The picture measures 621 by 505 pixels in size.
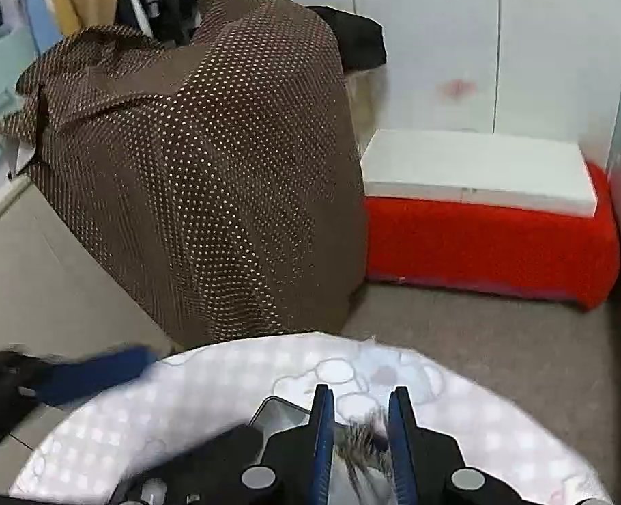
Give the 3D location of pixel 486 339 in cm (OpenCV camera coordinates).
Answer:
(48.5, 23.6, 107.7)

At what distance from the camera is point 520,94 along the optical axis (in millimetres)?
1038

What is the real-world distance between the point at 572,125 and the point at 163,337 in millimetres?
1346

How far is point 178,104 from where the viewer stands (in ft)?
1.795

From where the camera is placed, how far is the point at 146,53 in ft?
2.879

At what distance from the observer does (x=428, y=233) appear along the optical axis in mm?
1055

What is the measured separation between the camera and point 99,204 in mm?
776

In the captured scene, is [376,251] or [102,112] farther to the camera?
[376,251]

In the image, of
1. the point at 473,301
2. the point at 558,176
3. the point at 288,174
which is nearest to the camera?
the point at 288,174

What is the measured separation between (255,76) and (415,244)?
642mm

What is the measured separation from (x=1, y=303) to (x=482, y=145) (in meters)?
1.258

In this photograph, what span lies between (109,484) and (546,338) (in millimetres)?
1119

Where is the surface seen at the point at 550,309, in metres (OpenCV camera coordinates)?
(0.705, 0.159, 1.092)

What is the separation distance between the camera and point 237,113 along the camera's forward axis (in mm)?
625

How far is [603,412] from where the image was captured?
0.826 metres

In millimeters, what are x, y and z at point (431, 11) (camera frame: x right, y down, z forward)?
(305, -661, 976)

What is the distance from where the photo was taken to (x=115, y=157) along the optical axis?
0.639m

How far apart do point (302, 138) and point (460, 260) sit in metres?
0.566

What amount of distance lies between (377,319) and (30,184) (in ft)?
3.219

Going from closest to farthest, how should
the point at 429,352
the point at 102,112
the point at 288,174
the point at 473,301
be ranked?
1. the point at 102,112
2. the point at 288,174
3. the point at 429,352
4. the point at 473,301

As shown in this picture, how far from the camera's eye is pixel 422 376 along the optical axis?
308 mm

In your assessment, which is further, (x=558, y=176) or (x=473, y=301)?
(x=473, y=301)
